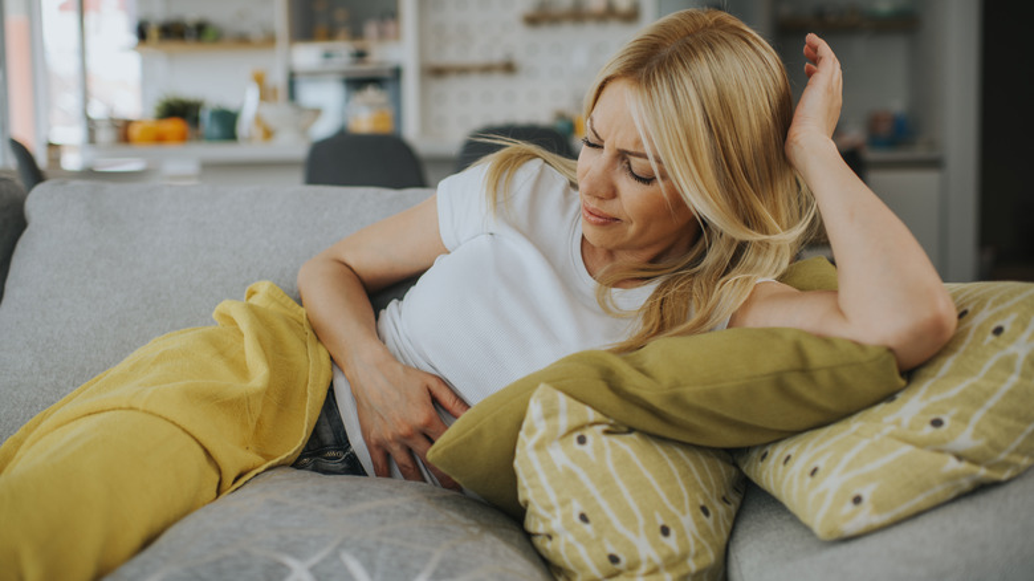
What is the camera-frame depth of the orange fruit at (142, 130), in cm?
394.9
